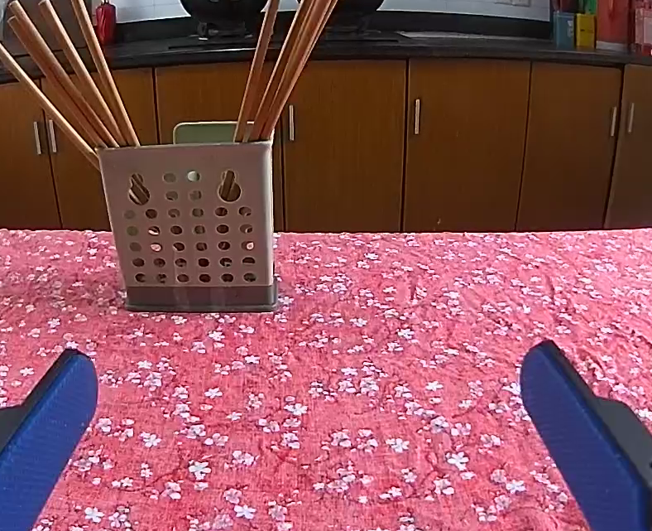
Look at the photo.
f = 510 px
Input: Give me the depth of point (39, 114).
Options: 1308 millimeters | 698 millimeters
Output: 1308 millimeters
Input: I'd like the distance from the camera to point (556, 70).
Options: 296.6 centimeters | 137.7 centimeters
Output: 137.7 centimeters
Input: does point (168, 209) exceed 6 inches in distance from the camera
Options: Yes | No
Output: Yes
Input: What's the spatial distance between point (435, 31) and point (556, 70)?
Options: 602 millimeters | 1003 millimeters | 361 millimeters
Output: 602 millimeters
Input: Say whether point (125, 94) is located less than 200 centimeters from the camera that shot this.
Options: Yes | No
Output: Yes
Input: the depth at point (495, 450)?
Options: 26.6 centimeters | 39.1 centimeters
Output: 26.6 centimeters
